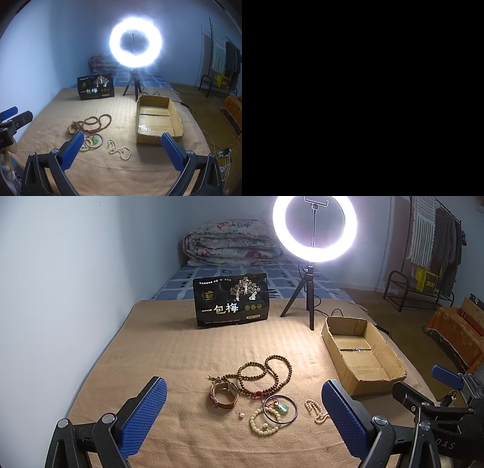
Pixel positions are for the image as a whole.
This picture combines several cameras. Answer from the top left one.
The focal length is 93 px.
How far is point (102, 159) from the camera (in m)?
0.27
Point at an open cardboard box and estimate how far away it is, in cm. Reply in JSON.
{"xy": [157, 120], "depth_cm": 40.3}
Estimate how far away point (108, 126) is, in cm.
39.5
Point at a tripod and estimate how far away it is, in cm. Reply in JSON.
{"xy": [135, 74], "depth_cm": 53.1}
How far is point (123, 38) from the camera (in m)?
0.42
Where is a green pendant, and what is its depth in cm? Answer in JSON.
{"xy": [95, 140], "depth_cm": 32.9}
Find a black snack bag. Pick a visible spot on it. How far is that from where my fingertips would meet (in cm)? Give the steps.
Where the fingertips would meet: at (122, 130), depth ≈ 12.9 cm
Black snack bag: at (95, 86), depth ≈ 57.4 cm
Forward = object depth - fingertip depth = 57.4 - 12.9 = 44.5 cm
Right of the fingertips ≈ -16.6 cm
Down from the fingertips ≈ -15.3 cm
Total distance = √(forward² + right² + down²) = √(44.5² + (-16.6)² + (-15.3)²) = 49.9 cm
